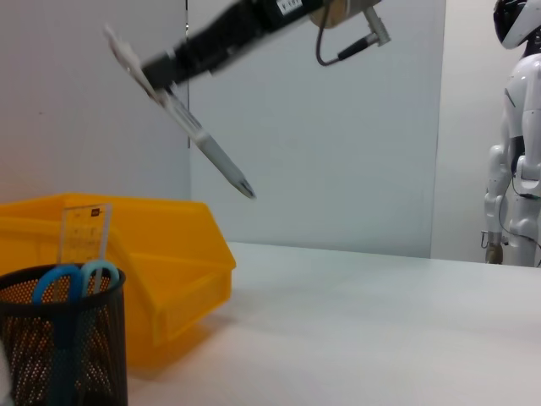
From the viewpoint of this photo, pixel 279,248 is 82.8 cm away.
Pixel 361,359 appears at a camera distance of 44.3 cm.
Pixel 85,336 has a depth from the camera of 30.0 cm.
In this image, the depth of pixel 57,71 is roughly 58.3 cm.
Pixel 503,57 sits 223.6 cm from the camera.
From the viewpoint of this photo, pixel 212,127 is 86.1 cm away.
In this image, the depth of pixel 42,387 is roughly 29.5 cm.
